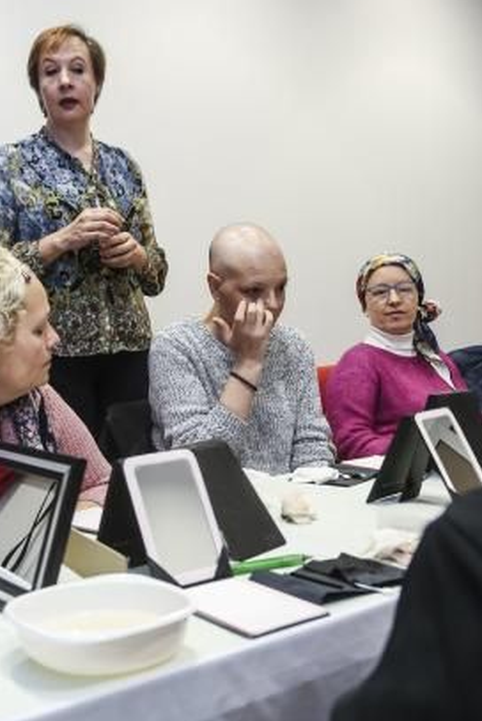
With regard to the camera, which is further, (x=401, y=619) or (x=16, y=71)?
(x=16, y=71)

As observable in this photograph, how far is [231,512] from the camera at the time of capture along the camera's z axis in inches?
53.7

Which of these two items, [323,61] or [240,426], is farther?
[323,61]

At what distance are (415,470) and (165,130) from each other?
80.5 inches

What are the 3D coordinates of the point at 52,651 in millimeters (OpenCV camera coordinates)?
(-178, 275, 878)

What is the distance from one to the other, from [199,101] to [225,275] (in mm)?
1340

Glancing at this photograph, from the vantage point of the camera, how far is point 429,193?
431 centimetres

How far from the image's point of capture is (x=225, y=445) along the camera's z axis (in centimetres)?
141

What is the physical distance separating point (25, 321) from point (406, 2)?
10.2 feet

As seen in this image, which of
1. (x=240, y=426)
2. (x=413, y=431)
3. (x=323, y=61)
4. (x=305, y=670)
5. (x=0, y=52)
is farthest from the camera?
(x=323, y=61)

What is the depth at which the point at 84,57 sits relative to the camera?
8.24ft

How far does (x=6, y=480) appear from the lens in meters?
1.21

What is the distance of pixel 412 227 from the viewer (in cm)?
426

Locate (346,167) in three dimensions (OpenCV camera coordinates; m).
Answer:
(0.45, -0.82, 3.96)

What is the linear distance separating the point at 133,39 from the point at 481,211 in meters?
2.06

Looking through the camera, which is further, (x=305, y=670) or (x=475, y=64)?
(x=475, y=64)

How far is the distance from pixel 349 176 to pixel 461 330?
1.02m

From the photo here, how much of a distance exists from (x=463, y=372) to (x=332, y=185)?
950 mm

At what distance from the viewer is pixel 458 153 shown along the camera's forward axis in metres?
4.45

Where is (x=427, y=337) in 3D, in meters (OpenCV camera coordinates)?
(0.57, -0.07, 2.84)

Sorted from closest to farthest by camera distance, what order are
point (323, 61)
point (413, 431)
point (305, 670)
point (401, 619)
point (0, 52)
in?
point (401, 619), point (305, 670), point (413, 431), point (0, 52), point (323, 61)

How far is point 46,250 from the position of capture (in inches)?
92.5

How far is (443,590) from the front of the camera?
51cm
